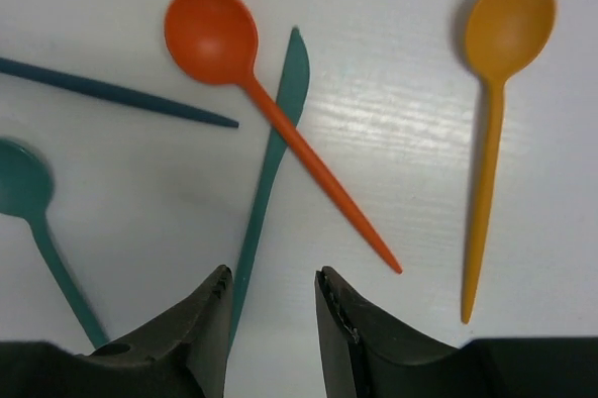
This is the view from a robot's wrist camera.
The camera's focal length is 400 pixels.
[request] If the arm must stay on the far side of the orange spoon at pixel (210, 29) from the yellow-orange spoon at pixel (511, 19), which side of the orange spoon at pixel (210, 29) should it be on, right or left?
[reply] left
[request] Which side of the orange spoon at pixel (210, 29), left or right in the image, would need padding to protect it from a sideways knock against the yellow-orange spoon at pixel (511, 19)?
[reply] right
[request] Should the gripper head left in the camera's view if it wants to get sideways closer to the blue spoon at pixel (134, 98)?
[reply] yes
